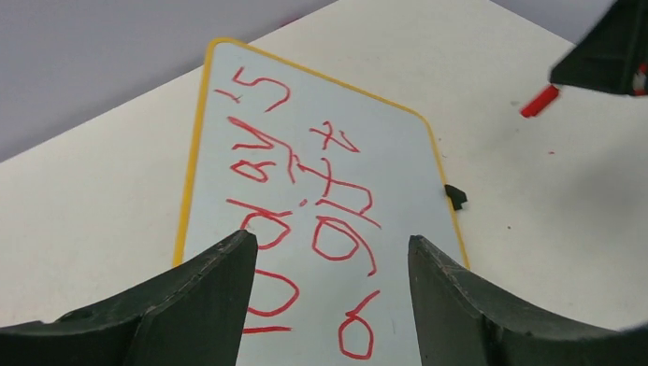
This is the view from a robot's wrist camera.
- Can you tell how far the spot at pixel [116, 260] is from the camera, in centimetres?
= 47.4
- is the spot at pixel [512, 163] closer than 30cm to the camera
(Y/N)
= N
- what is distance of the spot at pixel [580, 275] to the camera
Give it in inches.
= 16.2
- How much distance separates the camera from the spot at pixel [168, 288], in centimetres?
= 9.2
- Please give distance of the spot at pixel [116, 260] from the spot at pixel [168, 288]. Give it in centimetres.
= 43.8
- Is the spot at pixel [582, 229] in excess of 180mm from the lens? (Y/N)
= Y
